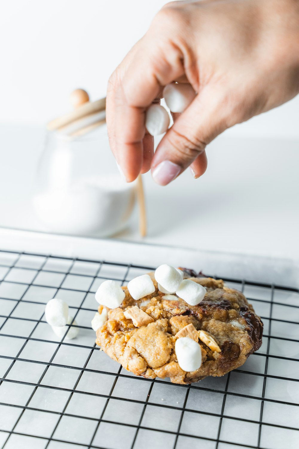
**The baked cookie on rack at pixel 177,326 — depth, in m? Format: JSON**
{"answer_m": 0.353}

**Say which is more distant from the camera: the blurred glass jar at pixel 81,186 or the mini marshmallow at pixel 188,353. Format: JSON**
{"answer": "blurred glass jar"}

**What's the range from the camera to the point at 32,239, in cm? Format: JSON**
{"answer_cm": 46.5}

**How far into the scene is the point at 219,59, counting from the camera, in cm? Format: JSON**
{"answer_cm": 30.6}

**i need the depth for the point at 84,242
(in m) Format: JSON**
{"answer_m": 0.461}

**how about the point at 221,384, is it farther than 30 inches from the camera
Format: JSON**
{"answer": false}

